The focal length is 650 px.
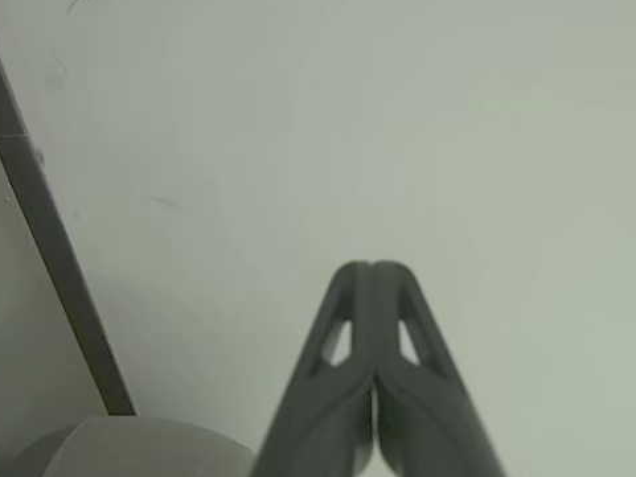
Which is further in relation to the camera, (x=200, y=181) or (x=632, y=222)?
(x=200, y=181)

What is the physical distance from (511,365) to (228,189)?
0.446 m

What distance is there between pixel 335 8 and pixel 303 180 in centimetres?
20.8

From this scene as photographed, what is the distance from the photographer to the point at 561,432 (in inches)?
35.39

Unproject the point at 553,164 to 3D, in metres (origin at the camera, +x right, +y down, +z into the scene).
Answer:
(0.264, -0.083, 0.692)

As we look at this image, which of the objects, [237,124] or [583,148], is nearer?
[583,148]

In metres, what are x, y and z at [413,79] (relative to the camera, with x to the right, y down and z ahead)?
(0.108, -0.178, 0.712)

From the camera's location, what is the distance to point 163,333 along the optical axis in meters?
0.933

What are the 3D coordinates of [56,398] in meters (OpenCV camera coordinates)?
(-0.396, 0.245, 1.015)

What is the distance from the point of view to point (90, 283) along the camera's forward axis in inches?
35.57

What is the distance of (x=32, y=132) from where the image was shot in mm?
804

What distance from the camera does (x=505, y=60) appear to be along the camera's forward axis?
690mm

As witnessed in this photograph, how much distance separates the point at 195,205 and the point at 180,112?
0.398 feet

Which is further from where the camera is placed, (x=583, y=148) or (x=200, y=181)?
(x=200, y=181)

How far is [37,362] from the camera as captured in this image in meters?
0.966

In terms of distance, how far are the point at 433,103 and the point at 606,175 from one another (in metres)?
0.210

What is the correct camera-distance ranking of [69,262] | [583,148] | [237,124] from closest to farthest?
[583,148] < [237,124] < [69,262]

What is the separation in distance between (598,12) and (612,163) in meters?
0.163

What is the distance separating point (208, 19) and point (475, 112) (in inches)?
12.32

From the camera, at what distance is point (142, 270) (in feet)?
2.899

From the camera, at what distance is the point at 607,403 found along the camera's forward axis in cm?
84.6

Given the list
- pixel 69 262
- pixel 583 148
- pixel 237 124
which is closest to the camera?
pixel 583 148

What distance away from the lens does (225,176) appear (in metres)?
0.806
